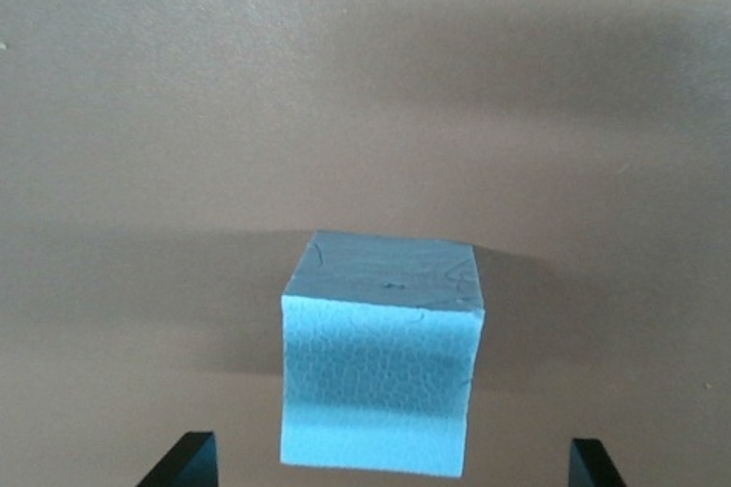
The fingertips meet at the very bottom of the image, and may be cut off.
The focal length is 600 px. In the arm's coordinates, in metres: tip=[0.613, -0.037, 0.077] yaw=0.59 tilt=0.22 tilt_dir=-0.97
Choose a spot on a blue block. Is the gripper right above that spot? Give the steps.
Blue block: pixel (384, 313)
Where the gripper would land: (396, 439)
Offset right in the picture: about -0.001 m
Offset up in the picture: about 0.043 m
Picture right, in the arm's axes = (cos(yaw), sin(yaw)) = (cos(0.59), sin(0.59)) = (0.831, 0.556)
Picture up, in the arm's axes = (-sin(yaw), cos(yaw)) = (-0.556, 0.831)
Move = offset right * picture right + offset up * picture up = -0.001 * (0.831, 0.556) + 0.043 * (-0.556, 0.831) = (-0.025, 0.035) m
New position = tip + move = (0.613, -0.037) + (-0.025, 0.035) = (0.588, -0.002) m
Length of the move = sqrt((-0.025)^2 + 0.035^2) = 0.043 m
Lined up (within 0.02 m)? 0.043 >= 0.02, so no
